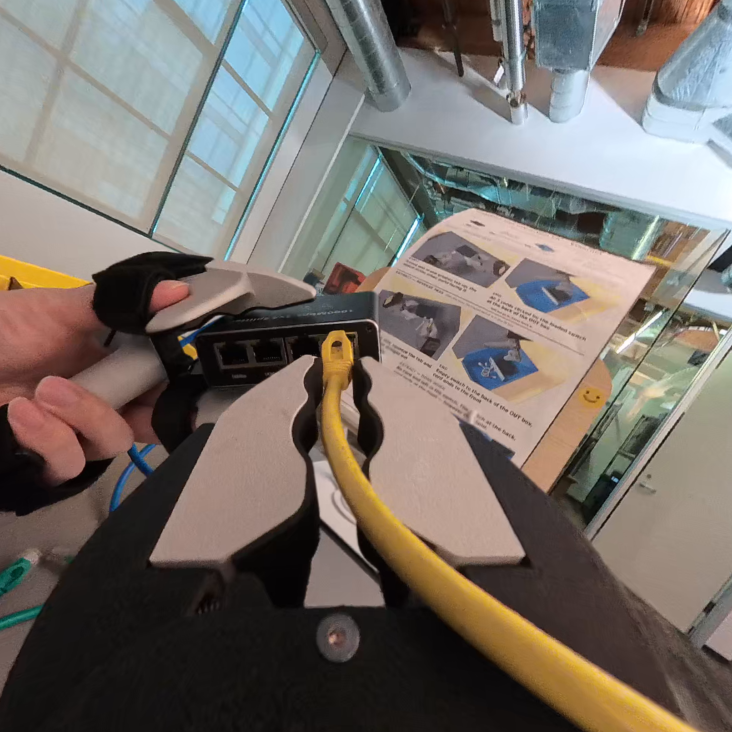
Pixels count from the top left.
Checking: how far is the spot at (x=587, y=321) from my camera right now? Reply in plain English. The depth is 1.5 ft.
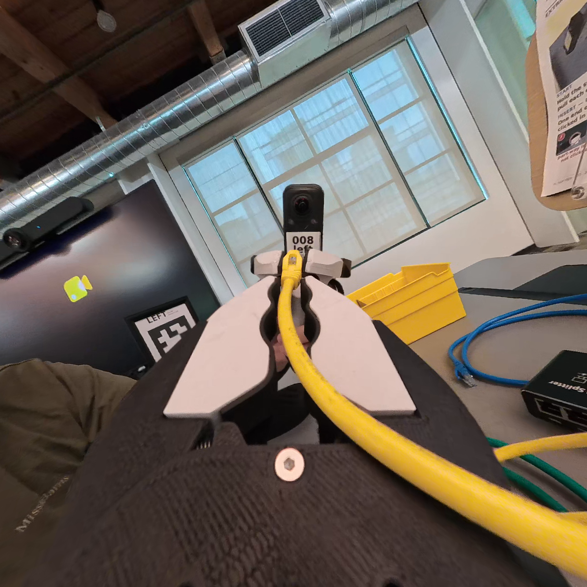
Checking: how far is the spot at (x=134, y=219) from my camera right now? Reply in plain English. The depth is 4.8 ft.
